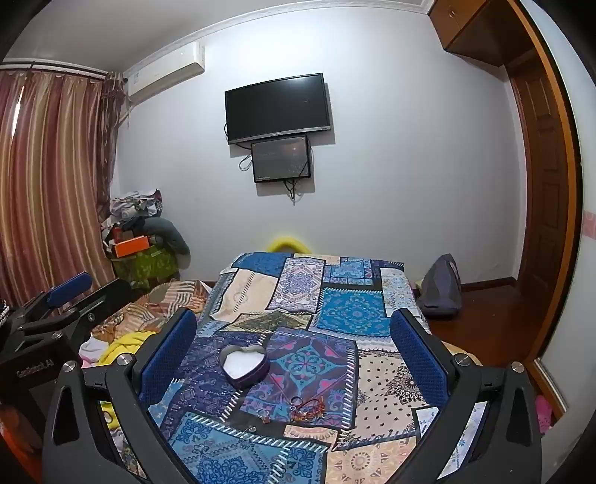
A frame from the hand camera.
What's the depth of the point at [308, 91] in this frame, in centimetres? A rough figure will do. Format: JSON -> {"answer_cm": 130}
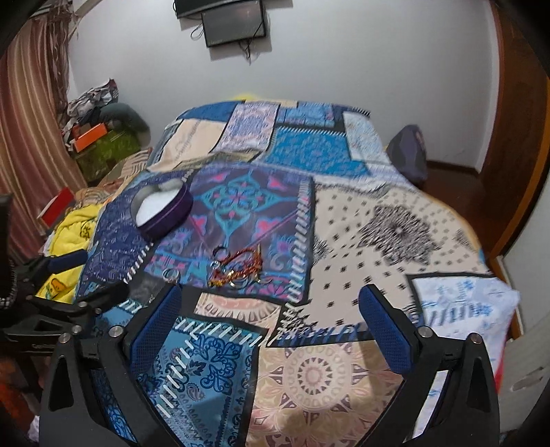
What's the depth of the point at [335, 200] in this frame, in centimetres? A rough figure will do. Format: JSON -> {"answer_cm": 28}
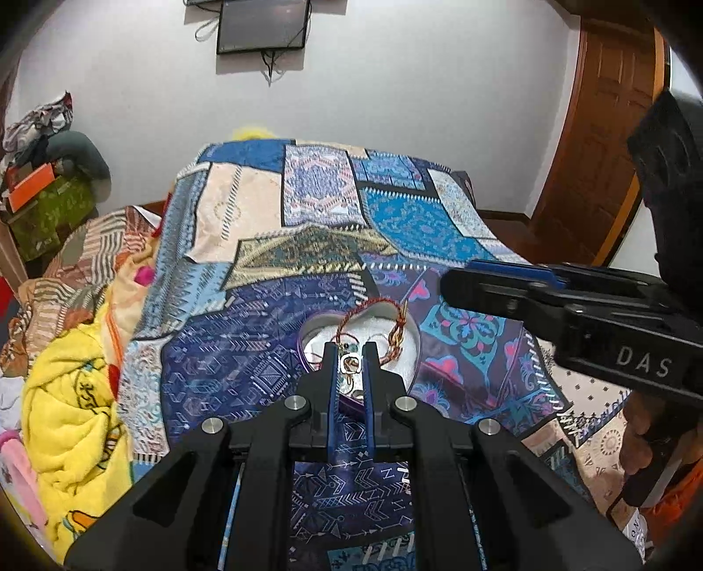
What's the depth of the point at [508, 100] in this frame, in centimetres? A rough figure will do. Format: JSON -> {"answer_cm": 123}
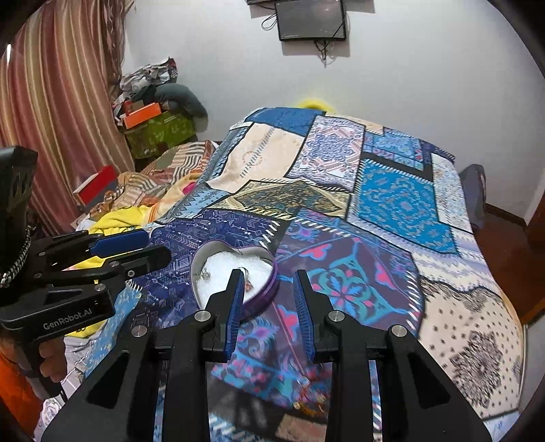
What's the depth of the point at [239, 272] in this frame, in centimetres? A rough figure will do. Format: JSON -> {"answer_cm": 12}
